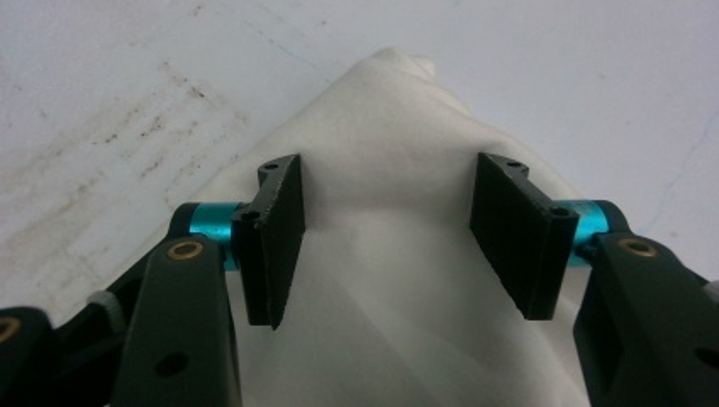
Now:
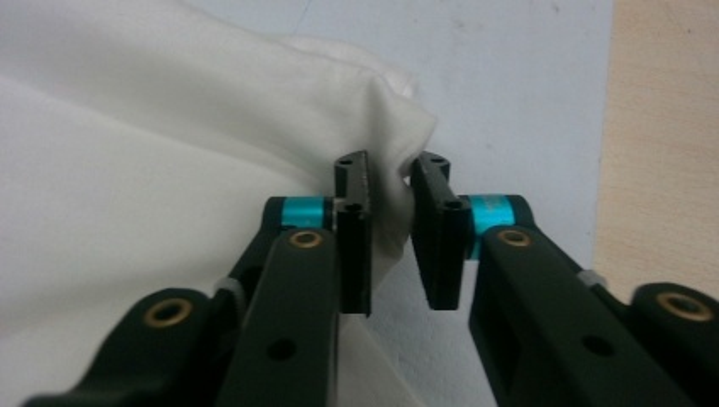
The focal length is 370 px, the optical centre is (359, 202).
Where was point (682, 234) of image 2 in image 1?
out of view
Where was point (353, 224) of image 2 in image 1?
on the gripper
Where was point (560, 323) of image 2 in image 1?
on the gripper
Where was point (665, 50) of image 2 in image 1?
out of view
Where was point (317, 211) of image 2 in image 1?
moved
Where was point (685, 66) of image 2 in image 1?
out of view
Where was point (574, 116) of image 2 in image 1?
out of view
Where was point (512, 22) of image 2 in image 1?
out of view
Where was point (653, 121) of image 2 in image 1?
out of view
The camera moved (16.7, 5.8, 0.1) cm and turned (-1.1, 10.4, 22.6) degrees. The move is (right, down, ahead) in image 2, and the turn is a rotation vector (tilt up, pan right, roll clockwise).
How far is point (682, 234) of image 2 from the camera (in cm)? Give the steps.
Same point in image 1: out of view, so can't triangulate
Depth by eye ≈ 12.8 cm
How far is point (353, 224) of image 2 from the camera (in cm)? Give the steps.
Same point in image 1: it moves with the camera, so can't triangulate
Depth by eye ≈ 7.4 cm
